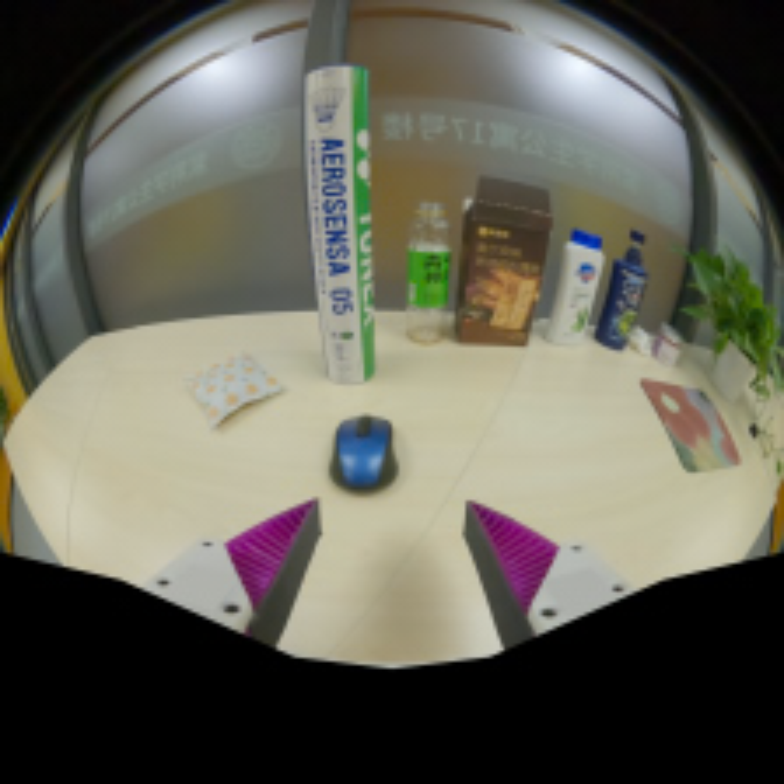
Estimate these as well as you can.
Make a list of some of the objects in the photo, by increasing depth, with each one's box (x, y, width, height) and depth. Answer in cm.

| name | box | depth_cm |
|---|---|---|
| white green shuttlecock tube | [304, 66, 70, 319] | 21.6 |
| blue computer mouse | [329, 416, 70, 74] | 26.1 |
| brown cardboard box | [455, 178, 98, 168] | 34.8 |
| patterned tissue packet | [186, 354, 98, 73] | 35.3 |
| white bottle | [546, 231, 60, 115] | 37.8 |
| dark blue bottle | [595, 231, 53, 119] | 38.1 |

